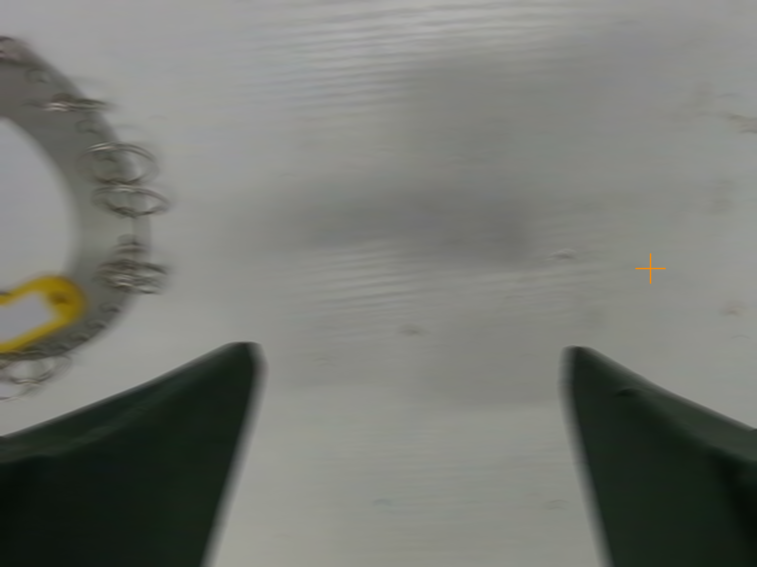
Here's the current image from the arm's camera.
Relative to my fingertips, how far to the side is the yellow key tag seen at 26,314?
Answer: left by 171 mm
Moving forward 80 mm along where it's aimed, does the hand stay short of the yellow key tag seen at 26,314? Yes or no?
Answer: no
